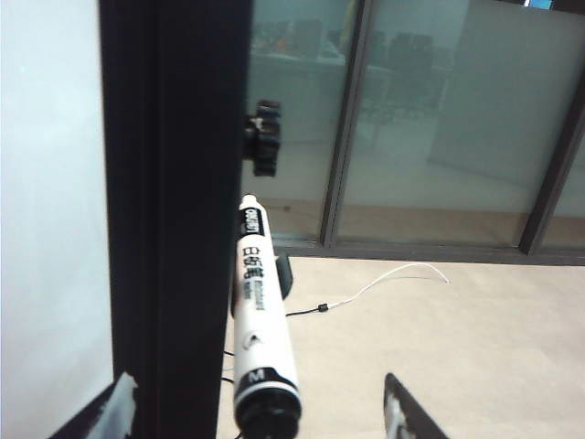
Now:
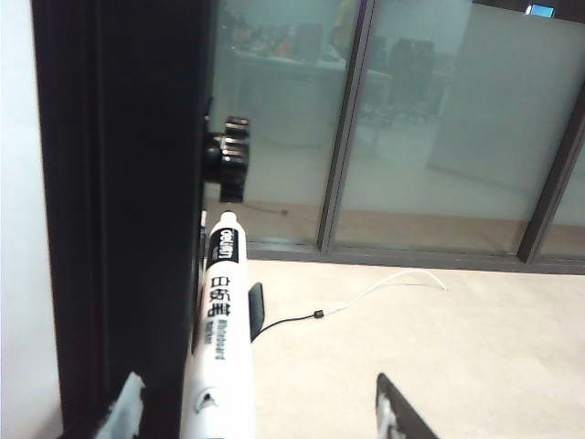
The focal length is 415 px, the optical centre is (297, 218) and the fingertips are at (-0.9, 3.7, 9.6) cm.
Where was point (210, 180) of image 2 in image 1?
[247, 157]
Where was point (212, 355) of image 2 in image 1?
[253, 307]
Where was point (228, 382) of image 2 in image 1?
[269, 327]
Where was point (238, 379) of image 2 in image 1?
[277, 325]
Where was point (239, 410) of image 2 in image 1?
[281, 347]
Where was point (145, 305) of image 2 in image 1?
[196, 264]
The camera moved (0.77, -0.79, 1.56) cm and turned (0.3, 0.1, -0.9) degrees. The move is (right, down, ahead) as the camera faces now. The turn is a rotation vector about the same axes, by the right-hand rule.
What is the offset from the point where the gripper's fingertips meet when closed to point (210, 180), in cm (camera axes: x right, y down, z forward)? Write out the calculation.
Match in image 1: (247, 157)
Lens distortion: small
Corrected for the turn = (247, 157) rotated by (-0.3, -0.1, 0.9) degrees = (247, 158)
Shift in x = 247 − 210 = 37 px
Pixels from centre = 247 − 297 = -50 px
Depth = (focal length × move right − pixels from centre × move ahead) ÷ shift = (415 × 0.77 − (-50) × 1.56) ÷ 37 = (319.55 − (-78)) ÷ 37 = 397.55 ÷ 37 = 10.7 cm
Right of the camera = (x − centre x) × depth ÷ focal length = (210 − 297) × 10.7 ÷ 415 = -2.2 cm
Down from the camera = (y − centre y) × depth ÷ focal length = (180 − 218) × 10.7 ÷ 415 = -1.0 cm
From the fingertips = (right, down, depth) − fingertips = (-2.2, -1.0, 10.7) − (-0.9, 3.7, 9.6) = (-1.3, -4.7, 1.1) cm
Would the fingertips close on that exact spot? no
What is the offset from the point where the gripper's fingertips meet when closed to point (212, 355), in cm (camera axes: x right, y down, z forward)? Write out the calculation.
Match in image 1: (253, 307)
Lens distortion: small
Corrected for the turn = (253, 307) rotated by (-0.3, -0.1, 0.9) degrees = (251, 309)
Shift in y = 309 − 355 = -46 px
Pixels from centre = 309 − 218 = 91 px
Depth = (focal length × move down − pixels from centre × move ahead) ÷ shift = (415 × (-0.79) − 91 × 1.56) ÷ (-46) = (-327.85 − 141.96) ÷ (-46) = -469.81 ÷ (-46) = 10.2 cm
Right of the camera = (x − centre x) × depth ÷ focal length = (212 − 297) × 10.2 ÷ 415 = -2.1 cm
Down from the camera = (y − centre y) × depth ÷ focal length = (355 − 218) × 10.2 ÷ 415 = 3.4 cm
From the fingertips = (right, down, depth) − fingertips = (-2.1, 3.4, 10.2) − (-0.9, 3.7, 9.6) = (-1.2, -0.3, 0.6) cm
Would the fingertips close on that exact spot? maybe
